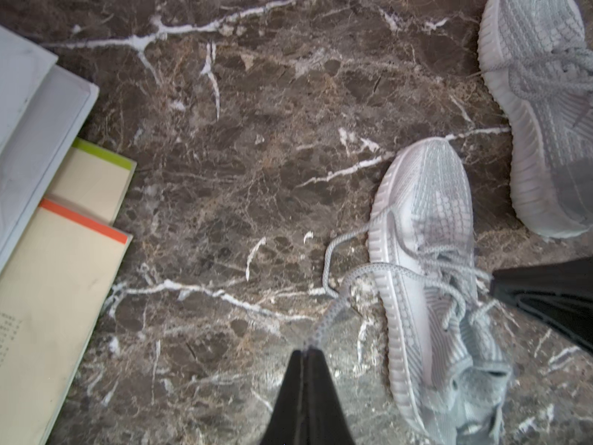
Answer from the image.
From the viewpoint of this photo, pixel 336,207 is 0.24 meters away.
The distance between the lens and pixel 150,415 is 0.23 meters.
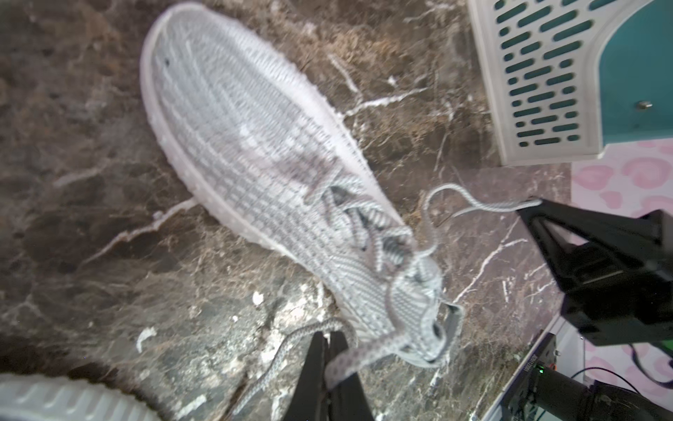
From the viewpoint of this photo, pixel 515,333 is 0.38 meters away.
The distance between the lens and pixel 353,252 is 0.13 meters.
